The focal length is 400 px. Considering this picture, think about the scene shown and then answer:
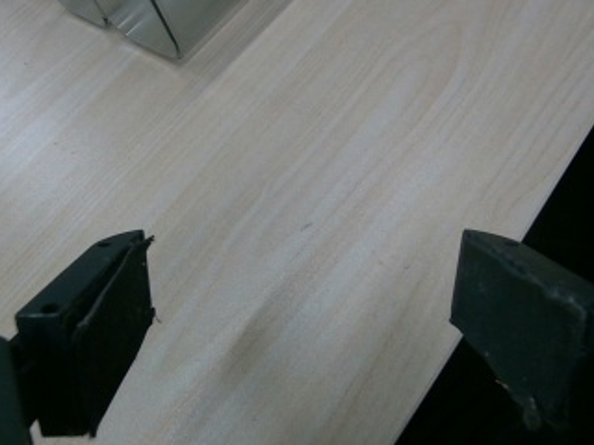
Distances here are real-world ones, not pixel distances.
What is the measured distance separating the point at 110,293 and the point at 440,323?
0.306 ft

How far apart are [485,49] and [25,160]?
0.687ft

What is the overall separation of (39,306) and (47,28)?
236mm

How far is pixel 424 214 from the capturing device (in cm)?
13.8

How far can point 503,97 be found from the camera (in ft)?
0.50

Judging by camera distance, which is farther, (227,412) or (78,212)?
(78,212)

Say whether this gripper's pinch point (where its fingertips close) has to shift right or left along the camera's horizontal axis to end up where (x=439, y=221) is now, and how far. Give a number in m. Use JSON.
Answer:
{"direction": "right", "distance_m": 0.045}

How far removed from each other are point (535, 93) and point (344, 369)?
12.0 cm

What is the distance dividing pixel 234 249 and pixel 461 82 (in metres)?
0.11

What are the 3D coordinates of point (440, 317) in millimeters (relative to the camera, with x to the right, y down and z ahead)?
(43, 29, 123)

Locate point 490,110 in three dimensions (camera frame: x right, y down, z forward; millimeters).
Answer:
(70, -41, 151)

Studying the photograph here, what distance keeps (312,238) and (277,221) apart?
0.01 metres

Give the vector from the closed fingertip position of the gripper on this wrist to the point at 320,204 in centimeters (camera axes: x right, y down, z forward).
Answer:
(0.6, -1.4, 3.3)

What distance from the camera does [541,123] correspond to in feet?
0.48

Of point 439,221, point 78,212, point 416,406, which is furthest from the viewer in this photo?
point 78,212

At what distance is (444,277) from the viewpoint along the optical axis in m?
0.13

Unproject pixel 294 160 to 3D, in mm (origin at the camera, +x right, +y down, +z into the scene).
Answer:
(-1, -24, 157)

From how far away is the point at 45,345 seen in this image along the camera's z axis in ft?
0.20

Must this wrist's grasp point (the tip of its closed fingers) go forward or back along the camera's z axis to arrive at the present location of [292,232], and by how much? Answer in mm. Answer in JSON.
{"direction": "forward", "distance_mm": 30}

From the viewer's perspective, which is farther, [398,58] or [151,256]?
[398,58]

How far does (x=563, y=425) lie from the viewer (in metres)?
0.07

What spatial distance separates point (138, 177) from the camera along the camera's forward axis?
167mm

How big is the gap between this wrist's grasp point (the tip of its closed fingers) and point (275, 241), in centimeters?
3.1

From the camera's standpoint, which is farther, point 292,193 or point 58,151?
point 58,151

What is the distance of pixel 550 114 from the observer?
5.77 inches

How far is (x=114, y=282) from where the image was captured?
75 millimetres

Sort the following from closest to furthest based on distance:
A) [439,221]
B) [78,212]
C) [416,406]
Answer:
1. [416,406]
2. [439,221]
3. [78,212]
